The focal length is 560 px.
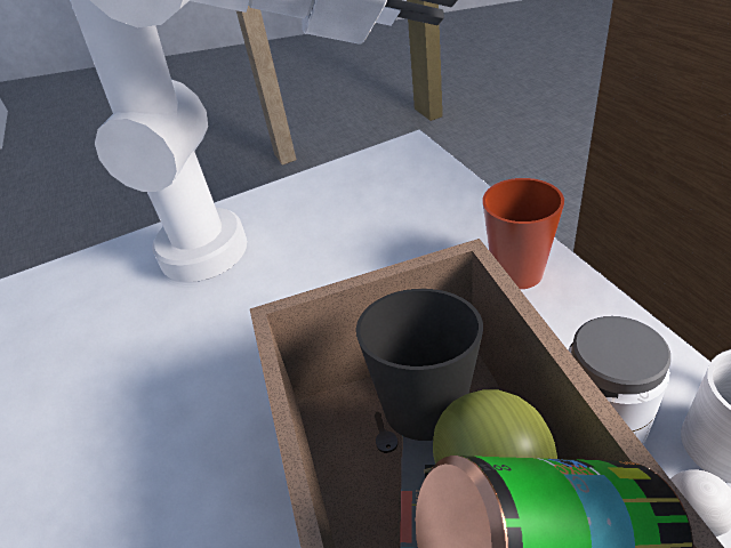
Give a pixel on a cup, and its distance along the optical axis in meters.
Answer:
[419,343], 0.432 meters

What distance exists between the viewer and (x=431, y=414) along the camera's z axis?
37.9 centimetres

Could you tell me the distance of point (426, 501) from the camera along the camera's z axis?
274 mm

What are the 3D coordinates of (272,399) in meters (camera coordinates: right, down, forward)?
(-0.064, 0.085, 0.377)

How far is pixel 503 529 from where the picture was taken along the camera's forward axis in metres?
0.231

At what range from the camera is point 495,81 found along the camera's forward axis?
2431mm

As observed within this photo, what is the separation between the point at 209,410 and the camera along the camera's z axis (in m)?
0.524

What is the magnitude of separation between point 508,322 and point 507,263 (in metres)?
0.145

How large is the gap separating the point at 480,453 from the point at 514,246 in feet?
0.887

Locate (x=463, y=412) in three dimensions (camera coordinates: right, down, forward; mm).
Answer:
(58, 83, 338)

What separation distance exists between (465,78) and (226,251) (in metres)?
2.112

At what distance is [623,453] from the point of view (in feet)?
1.061

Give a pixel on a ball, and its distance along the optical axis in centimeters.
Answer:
(708, 499), 37.4 centimeters

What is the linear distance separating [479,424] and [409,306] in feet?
0.381

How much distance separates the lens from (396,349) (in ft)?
1.409

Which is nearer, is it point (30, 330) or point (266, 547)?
point (266, 547)

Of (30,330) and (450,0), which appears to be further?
(30,330)

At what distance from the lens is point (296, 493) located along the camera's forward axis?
0.325m

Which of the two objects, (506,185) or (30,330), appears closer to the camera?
(506,185)
